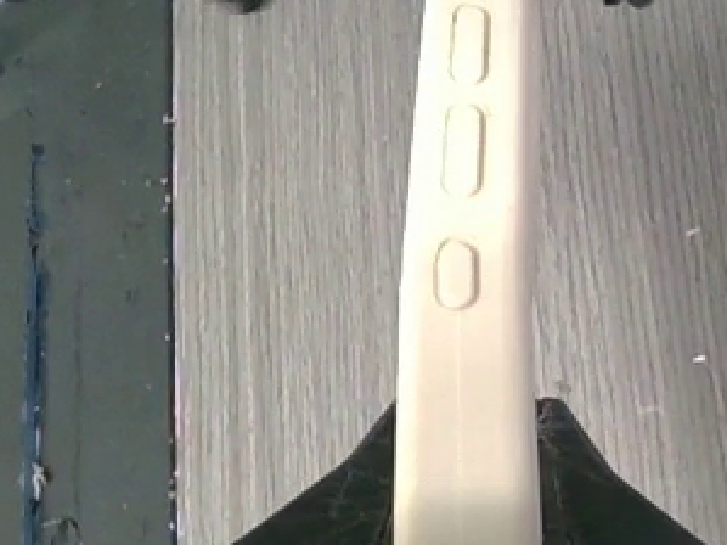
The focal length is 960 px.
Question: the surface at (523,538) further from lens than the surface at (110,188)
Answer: No.

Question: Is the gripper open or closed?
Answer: Partly open

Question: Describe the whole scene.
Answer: A long, smooth cream item with three rounded raised shapes runs down the middle of the view. Behind it is a grey surface with a fine streaky grain and a few pale specks. On the left is a dark greenish area with a blue streak.

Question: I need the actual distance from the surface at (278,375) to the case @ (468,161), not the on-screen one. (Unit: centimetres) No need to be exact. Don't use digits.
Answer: Twenty-two centimetres.

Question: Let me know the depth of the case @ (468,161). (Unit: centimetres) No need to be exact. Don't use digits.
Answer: Nine centimetres.

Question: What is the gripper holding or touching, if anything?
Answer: A cream case-like object

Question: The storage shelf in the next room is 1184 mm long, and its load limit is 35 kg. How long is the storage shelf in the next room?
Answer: The storage shelf is 1184 mm long.

